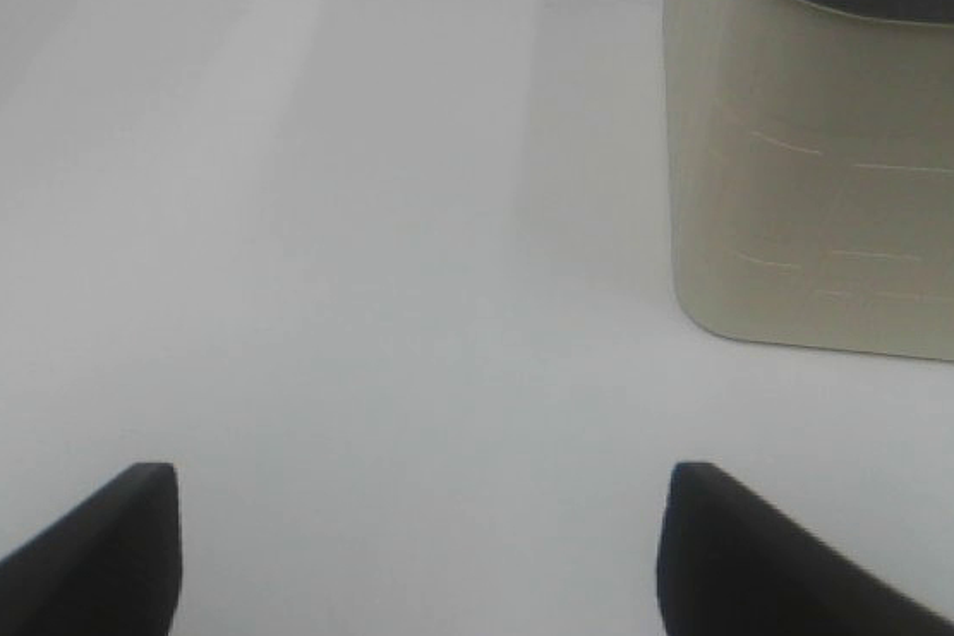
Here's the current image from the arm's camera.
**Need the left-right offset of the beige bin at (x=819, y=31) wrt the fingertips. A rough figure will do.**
right by 13 cm

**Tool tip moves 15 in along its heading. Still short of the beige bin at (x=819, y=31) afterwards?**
no

